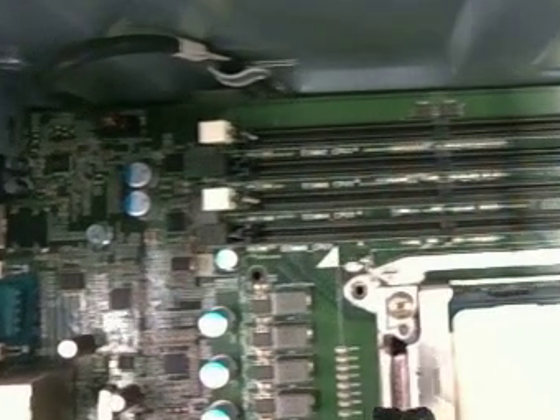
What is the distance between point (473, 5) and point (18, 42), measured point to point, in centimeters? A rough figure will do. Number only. 11
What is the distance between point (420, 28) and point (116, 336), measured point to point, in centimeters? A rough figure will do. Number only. 13
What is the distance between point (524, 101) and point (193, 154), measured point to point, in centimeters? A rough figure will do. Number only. 11
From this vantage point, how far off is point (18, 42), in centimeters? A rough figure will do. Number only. 16
